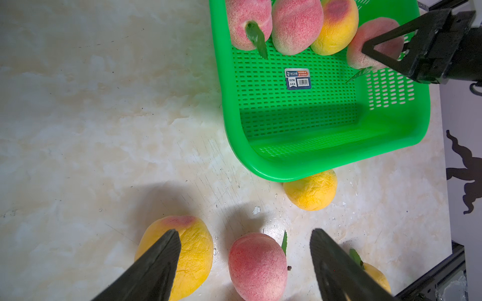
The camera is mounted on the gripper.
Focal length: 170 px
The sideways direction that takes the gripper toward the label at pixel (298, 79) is right.
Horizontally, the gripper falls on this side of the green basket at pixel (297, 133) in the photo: left
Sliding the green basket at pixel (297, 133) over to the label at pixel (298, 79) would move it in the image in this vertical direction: up.
